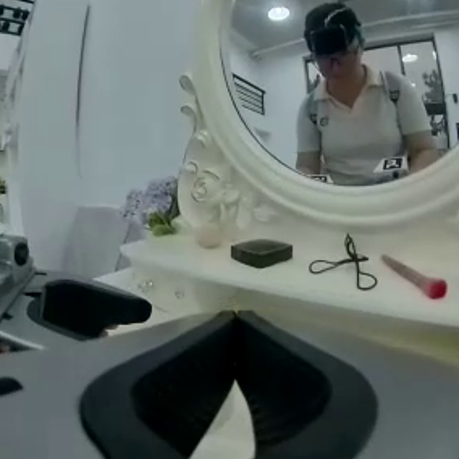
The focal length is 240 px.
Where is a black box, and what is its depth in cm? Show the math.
Location: (264, 252)
Edge pixels: (231, 253), (291, 253)
Apparent span = 291 − 231 = 60 px
Actual span ≈ 7.8 cm
Depth = focal length × actual span / apparent span = 240 × 7.8 / 60 = 31.2 cm
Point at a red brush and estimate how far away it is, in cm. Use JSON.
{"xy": [414, 278], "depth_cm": 20.1}
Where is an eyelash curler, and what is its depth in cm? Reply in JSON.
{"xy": [353, 257], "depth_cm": 27.2}
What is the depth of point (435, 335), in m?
0.215
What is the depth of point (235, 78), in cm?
40.5
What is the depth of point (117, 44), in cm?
67.2
